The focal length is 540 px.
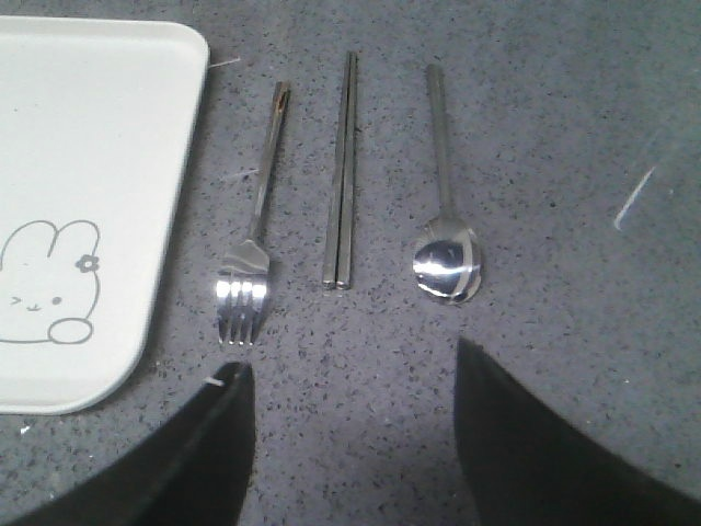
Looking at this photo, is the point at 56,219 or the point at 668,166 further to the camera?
the point at 668,166

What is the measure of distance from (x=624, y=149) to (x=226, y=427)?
12.75 inches

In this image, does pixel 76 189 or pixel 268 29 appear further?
pixel 268 29

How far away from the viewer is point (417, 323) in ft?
0.883

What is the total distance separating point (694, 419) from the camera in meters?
0.247

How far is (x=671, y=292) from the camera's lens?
28.2cm

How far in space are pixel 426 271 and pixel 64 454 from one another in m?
0.187

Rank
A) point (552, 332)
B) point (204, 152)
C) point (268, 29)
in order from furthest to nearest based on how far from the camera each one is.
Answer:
point (268, 29)
point (204, 152)
point (552, 332)

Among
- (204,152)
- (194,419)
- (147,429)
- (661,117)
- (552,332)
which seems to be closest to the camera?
(194,419)

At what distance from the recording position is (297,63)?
0.373 metres

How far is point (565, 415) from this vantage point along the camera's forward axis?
9.70 inches

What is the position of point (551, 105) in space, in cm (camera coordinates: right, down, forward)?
(13.4, -9.5, 35.6)

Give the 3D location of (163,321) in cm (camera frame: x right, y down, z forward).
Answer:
(-9.0, 3.5, 26.6)

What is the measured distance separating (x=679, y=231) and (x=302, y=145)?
0.221 m

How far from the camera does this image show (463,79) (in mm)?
368

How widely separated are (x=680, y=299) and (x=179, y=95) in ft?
1.029

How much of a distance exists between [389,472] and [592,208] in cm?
18.8

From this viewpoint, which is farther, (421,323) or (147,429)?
(421,323)

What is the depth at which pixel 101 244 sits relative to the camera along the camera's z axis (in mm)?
287

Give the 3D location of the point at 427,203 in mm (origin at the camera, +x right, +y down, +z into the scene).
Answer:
(46, -27, 310)

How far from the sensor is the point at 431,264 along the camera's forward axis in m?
0.286

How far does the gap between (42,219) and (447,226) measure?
220 millimetres

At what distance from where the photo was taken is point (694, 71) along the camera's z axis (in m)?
0.379
